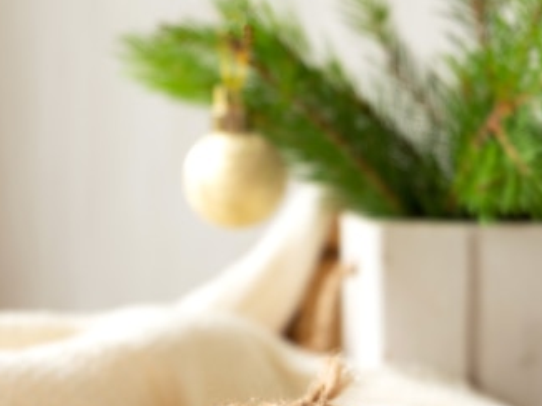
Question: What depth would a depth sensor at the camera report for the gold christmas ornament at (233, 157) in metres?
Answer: 0.746m.

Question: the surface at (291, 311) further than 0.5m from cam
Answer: Yes.

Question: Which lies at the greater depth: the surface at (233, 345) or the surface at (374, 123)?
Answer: The surface at (374, 123).

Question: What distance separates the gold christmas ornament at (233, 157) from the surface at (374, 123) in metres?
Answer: 0.055m.

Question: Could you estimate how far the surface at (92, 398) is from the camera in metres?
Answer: 0.616m.

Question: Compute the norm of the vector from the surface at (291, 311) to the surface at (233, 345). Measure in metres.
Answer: 0.156m.

